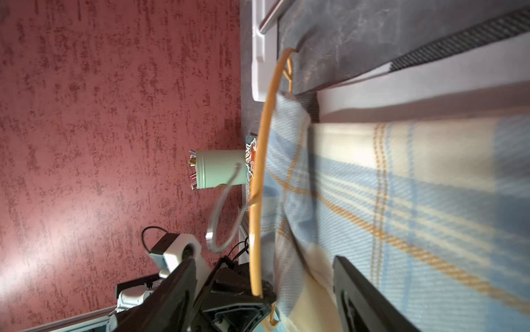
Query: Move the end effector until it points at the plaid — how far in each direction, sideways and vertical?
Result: Right 0.097m and up 0.013m.
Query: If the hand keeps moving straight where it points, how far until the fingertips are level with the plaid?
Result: 0.039m.
